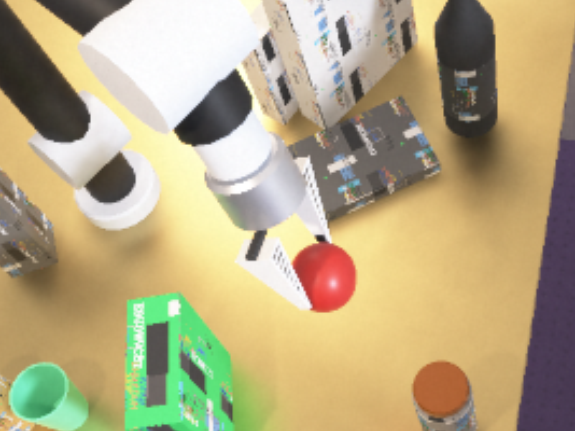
How far from the cup near (46, 395) is the bottle near (466, 54), in feet?
roughly 2 feet

Has the jar near (444, 406) got more than 5.3 feet of space between it and the camera? Answer yes or no.
no

I wonder if the spot at pixel (427, 404) is further away from the camera than the bottle near (466, 54). Answer yes or no.
no

How far are the book near (367, 158) and the spot at pixel (565, 317) from each other, in feet?
roughly 3 feet

depth from camera for the book near (367, 158)
I need it in feet.
roughly 4 feet

What depth would a depth sensor at the camera report for the cup near (46, 395), in feet?
roughly 4 feet

Estimate the camera's range to the spot at pixel (369, 123). I need it in feet.
roughly 4 feet

